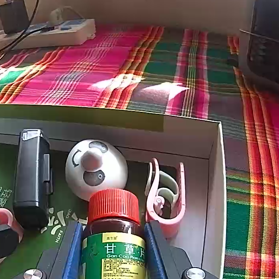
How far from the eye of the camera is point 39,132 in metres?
0.16

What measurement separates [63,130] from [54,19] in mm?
306

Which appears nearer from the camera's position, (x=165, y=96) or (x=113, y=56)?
(x=165, y=96)

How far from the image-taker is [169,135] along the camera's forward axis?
167 mm

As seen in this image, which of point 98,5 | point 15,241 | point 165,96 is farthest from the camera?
point 98,5

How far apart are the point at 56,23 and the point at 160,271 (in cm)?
42.5

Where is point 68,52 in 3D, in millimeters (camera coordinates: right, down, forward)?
(-102, -133, 339)

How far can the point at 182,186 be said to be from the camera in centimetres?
13.7

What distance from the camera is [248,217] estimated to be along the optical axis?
0.14m

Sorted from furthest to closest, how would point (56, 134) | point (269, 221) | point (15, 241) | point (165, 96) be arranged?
point (165, 96)
point (56, 134)
point (269, 221)
point (15, 241)

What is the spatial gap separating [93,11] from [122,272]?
49.0 cm

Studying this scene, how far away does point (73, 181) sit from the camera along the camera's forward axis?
0.14 metres

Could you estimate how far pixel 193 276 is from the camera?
76mm

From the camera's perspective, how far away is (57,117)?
17.7 centimetres

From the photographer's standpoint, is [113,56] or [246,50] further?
[113,56]

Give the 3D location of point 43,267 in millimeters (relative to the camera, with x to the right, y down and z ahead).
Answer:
(-36, 48, 78)

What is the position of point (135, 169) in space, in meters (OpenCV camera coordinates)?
(-0.002, 0.021, 0.170)

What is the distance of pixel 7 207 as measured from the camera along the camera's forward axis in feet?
0.48

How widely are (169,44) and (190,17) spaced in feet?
0.35

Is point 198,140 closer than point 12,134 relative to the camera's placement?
Yes

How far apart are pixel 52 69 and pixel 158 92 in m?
0.15

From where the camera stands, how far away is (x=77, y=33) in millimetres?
355

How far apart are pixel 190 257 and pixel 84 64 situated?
0.27 m
